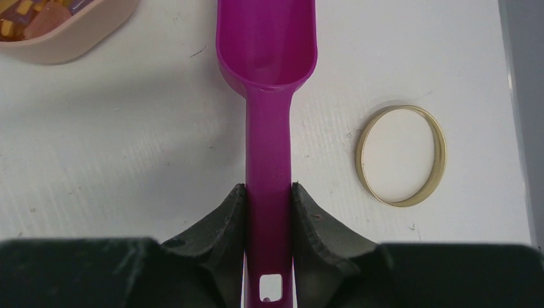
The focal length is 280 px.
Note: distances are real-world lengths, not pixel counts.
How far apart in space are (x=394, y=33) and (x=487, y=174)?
0.164 meters

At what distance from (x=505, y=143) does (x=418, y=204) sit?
117 millimetres

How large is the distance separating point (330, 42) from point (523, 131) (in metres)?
0.225

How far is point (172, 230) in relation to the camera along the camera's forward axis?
0.638ft

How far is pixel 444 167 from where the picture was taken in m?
0.242

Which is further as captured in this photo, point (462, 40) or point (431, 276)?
point (462, 40)

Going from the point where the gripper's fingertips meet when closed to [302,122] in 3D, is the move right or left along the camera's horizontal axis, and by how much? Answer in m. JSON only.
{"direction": "right", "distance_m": 0.024}

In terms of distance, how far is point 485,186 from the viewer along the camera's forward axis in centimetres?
26.7

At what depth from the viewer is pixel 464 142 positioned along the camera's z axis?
0.845 ft

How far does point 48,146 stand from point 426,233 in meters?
0.302

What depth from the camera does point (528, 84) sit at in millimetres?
269

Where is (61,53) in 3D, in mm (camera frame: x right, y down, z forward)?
(-119, -58, 154)

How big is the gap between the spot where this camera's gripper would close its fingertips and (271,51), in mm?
80

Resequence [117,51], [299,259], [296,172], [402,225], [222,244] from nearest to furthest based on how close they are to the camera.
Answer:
[222,244], [299,259], [117,51], [296,172], [402,225]

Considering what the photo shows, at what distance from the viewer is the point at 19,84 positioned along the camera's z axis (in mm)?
166

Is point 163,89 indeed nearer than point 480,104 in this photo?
Yes

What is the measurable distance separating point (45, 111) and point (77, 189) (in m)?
0.052

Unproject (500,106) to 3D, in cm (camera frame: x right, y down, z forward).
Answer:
(22.1, -4.8, 26.7)

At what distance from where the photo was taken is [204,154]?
0.197 meters

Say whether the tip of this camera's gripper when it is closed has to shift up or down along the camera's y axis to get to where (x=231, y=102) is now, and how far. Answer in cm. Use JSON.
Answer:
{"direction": "up", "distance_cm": 5.7}

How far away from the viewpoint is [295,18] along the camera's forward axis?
0.527 feet

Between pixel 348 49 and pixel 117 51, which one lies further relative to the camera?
pixel 348 49

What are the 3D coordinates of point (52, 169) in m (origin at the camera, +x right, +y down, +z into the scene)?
(-0.140, 0.008, 0.173)

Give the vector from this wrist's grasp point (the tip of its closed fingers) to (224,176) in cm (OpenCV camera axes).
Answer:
(-3.4, -0.3, 5.2)

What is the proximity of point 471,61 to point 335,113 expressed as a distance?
14.8 centimetres

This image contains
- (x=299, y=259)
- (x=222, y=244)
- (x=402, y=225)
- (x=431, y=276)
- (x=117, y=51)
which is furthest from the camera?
(x=402, y=225)

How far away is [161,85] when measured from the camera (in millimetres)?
187
